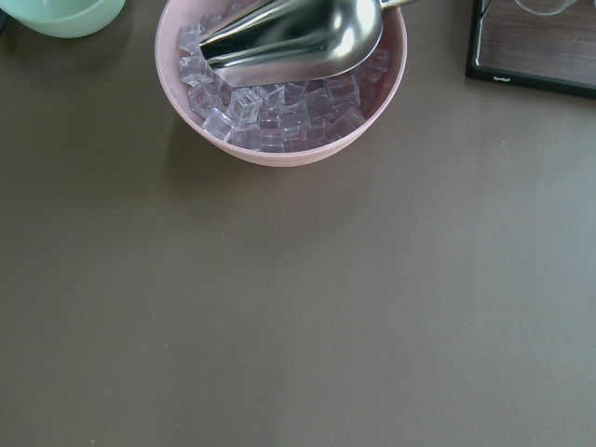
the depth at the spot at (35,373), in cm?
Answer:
36.9 cm.
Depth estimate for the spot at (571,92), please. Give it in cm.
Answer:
42.2 cm.
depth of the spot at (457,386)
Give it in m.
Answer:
0.362 m.
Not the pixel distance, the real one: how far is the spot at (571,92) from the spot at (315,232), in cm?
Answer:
28.9 cm.
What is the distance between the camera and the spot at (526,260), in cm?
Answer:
38.7 cm.
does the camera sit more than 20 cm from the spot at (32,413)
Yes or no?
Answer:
Yes.
